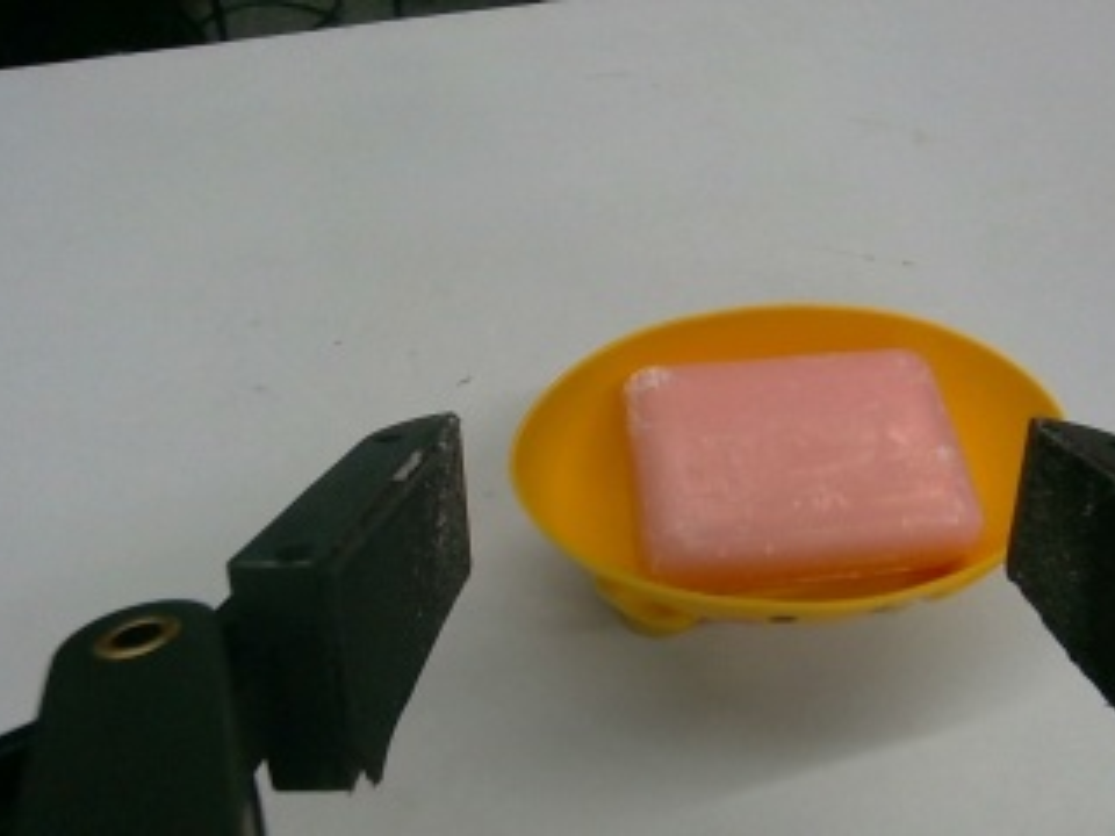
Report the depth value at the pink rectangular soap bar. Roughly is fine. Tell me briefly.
The estimated depth of the pink rectangular soap bar from the camera is 16 centimeters.
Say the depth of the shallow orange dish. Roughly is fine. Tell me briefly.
From where the picture was taken, the shallow orange dish is about 18 centimeters away.
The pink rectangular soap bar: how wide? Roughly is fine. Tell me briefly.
The real width of the pink rectangular soap bar is roughly 7 centimeters.
